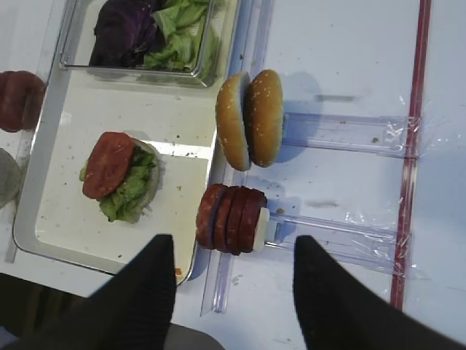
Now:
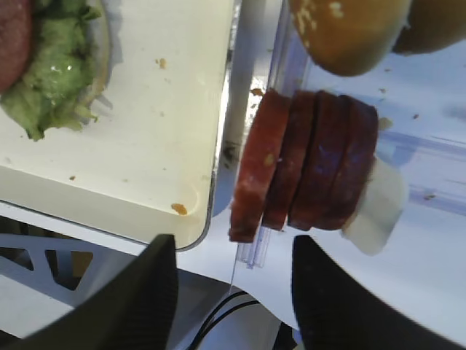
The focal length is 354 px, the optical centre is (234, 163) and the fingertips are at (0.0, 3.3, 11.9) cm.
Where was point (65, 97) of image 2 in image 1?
[134, 197]
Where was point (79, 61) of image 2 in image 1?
[144, 182]
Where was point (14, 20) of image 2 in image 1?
[122, 164]
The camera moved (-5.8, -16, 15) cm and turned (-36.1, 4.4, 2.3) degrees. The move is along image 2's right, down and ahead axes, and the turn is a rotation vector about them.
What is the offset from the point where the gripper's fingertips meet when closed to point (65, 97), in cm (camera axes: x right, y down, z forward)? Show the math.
In image 1: (134, 197)
Lens distortion: small
Without the rotation = (134, 197) rotated by (36.1, -4.4, -2.3) degrees = (82, -43)
Shift in y = -43 - 97 = -140 px
Pixels from centre = -43 - 163 = -206 px
Depth = (focal length × move down - pixels from centre × move ahead) / shift = (354 × (-16) - (-206) × 15) / (-140) = (-5664 - (-3090)) / (-140) = -2574 / (-140) = 18.4 cm
Right of the camera = (x - centre x) × depth / focal length = (65 - 234) × 18.4 / 354 = -8.8 cm
Down from the camera = (y - centre y) × depth / focal length = (97 - 163) × 18.4 / 354 = -3.4 cm
From the fingertips = (right, down, depth) - fingertips = (-8.8, -3.4, 18.4) - (0.0, 3.3, 11.9) = (-8.8, -6.7, 6.5) cm
Is that point where the fingertips would close? no
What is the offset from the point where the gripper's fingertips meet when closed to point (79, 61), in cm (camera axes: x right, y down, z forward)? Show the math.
In image 1: (144, 182)
Lens distortion: small
Without the rotation = (144, 182) rotated by (36.1, -4.4, -2.3) degrees = (89, -65)
Shift in y = -65 - 61 = -126 px
Pixels from centre = -65 - 163 = -228 px
Depth = (focal length × move down - pixels from centre × move ahead) / shift = (354 × (-16) - (-228) × 15) / (-126) = (-5664 - (-3420)) / (-126) = -2244 / (-126) = 17.8 cm
Right of the camera = (x - centre x) × depth / focal length = (79 - 234) × 17.8 / 354 = -7.8 cm
Down from the camera = (y - centre y) × depth / focal length = (61 - 163) × 17.8 / 354 = -5.1 cm
From the fingertips = (right, down, depth) - fingertips = (-7.8, -5.1, 17.8) - (0.0, 3.3, 11.9) = (-7.8, -8.4, 5.9) cm
Is that point where the fingertips would close? no
